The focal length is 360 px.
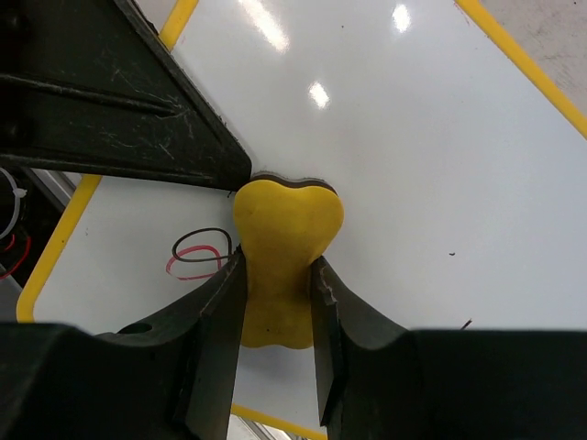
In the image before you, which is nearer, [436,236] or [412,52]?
[412,52]

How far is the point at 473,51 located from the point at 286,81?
0.07 metres

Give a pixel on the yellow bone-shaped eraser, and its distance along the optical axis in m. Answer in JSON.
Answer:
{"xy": [282, 261], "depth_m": 0.133}

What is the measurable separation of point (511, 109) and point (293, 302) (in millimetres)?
121

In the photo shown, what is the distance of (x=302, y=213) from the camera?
0.12m

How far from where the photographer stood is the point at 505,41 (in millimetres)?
138

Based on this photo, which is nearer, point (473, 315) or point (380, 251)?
point (380, 251)

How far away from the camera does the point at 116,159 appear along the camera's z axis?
0.12 m

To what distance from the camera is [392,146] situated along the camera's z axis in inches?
5.77

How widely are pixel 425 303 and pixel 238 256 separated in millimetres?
97

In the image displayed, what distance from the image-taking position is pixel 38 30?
0.10 meters

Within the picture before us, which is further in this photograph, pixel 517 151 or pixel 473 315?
pixel 473 315

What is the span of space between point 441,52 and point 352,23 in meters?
0.04

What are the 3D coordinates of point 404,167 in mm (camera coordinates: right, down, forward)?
(46, -24, 150)

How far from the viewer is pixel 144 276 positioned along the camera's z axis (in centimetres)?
14.5

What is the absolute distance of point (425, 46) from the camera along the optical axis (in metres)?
0.14

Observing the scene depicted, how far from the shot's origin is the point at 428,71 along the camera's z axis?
138 mm

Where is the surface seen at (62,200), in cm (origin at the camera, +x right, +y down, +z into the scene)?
(-19.7, -2.2, 30.4)
